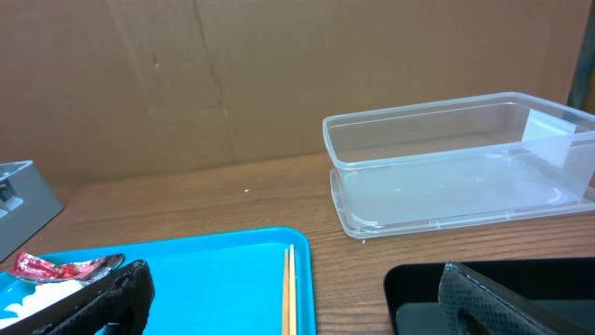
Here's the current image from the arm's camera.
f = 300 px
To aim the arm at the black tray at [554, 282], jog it 0.22 m to the right and 0.13 m down.
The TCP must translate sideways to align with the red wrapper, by 0.32 m to the left.
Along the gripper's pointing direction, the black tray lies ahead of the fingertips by 0.12 m.
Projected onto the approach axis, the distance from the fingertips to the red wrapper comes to 0.21 m.
